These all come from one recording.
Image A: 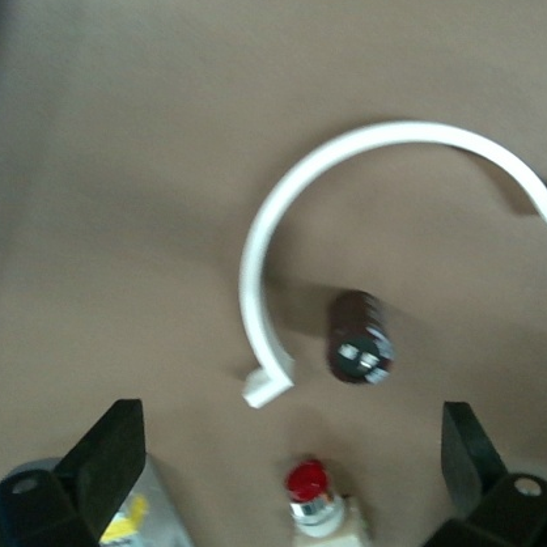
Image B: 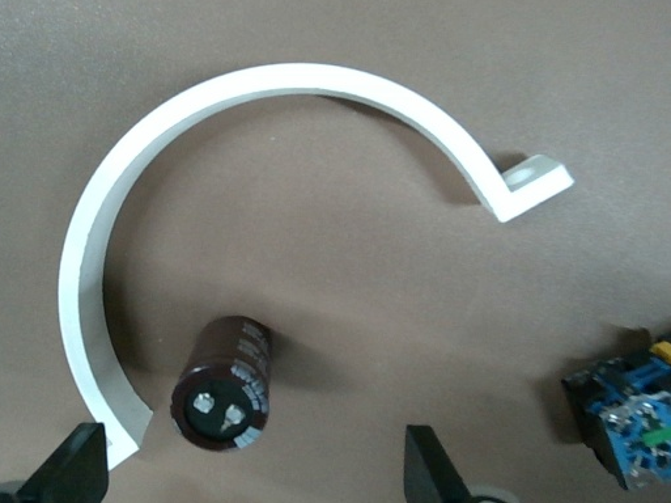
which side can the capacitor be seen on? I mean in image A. Right
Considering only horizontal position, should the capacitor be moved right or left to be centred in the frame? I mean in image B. Right
